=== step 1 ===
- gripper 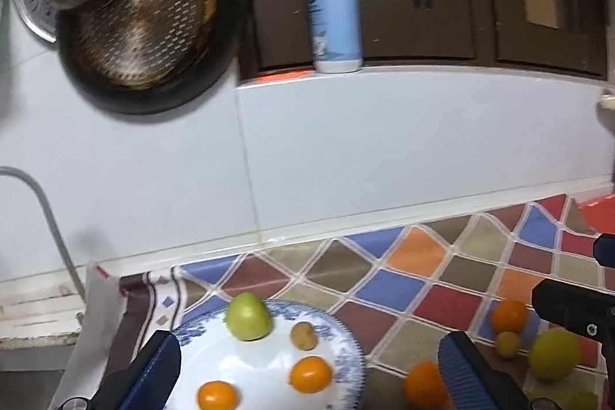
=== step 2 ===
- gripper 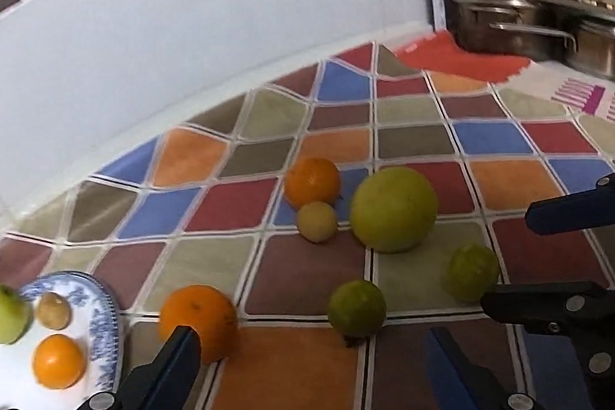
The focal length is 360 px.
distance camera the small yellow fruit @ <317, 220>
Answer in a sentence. It's 22.0 cm away.
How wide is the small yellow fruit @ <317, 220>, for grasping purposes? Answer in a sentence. I'd put it at 2.6 cm.
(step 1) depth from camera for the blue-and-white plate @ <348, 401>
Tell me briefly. Approximately 27.1 cm.
